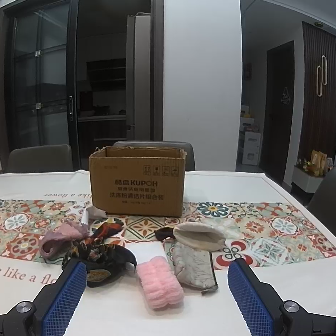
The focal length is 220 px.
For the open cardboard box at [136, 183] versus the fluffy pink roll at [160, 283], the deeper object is the open cardboard box.
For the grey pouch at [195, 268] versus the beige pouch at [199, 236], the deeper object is the beige pouch.
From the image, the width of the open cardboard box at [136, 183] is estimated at 23.3 cm.
